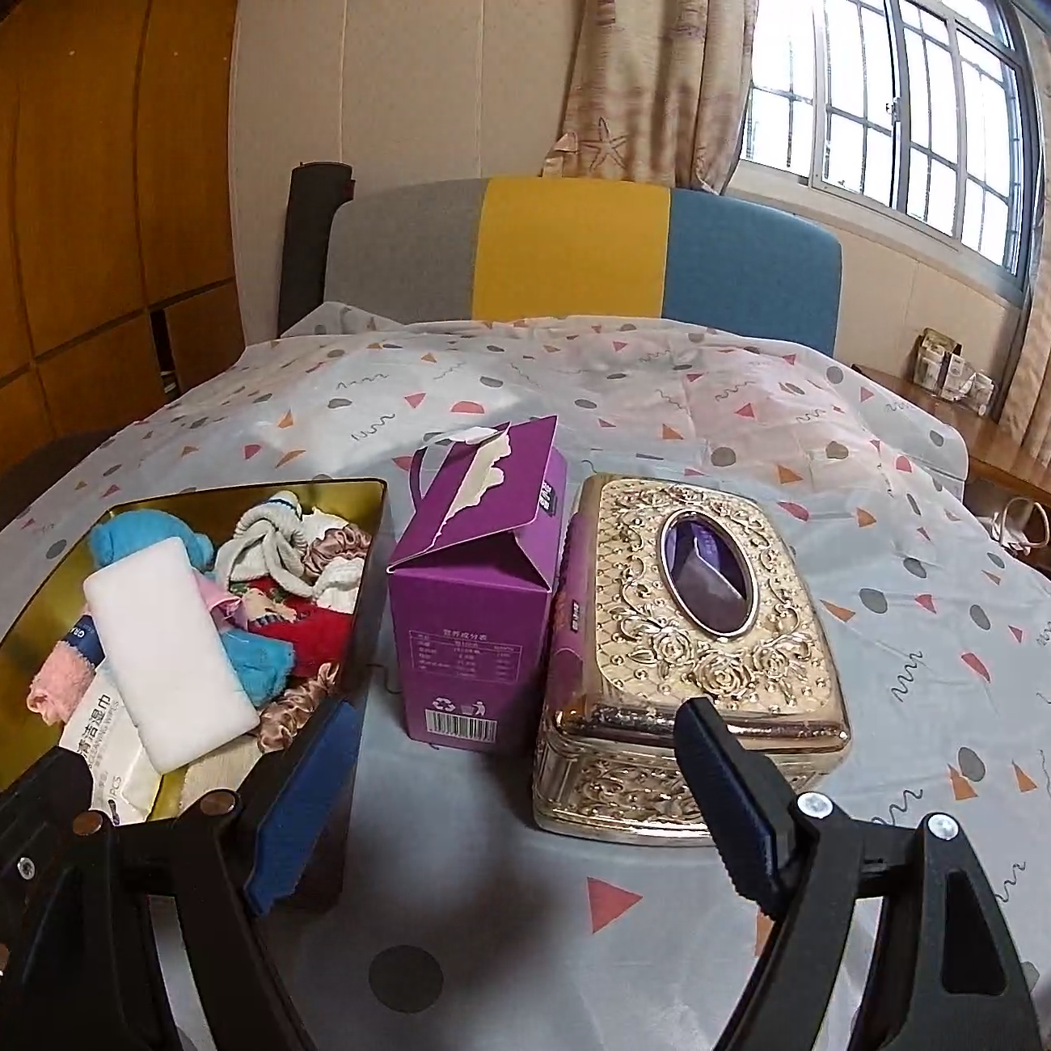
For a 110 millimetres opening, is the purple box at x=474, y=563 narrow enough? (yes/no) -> Yes.
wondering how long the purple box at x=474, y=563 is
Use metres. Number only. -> 0.152
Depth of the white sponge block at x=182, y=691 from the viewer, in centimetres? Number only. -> 17.7
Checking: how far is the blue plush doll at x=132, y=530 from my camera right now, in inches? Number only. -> 8.5
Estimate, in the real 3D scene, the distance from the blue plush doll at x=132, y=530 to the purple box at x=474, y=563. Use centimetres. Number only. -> 20.3
